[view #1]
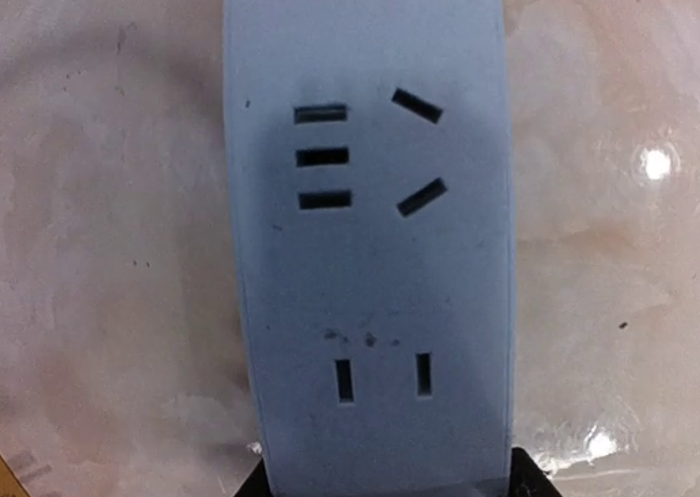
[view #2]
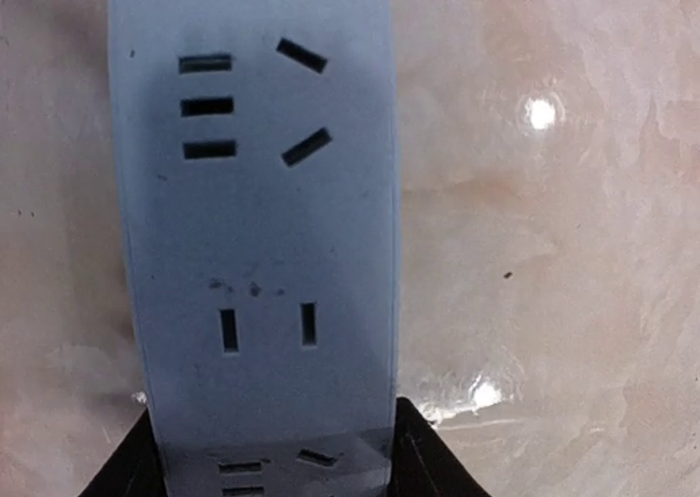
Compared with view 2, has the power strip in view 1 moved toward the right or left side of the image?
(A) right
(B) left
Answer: A
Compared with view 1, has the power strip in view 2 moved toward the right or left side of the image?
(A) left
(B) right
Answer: A
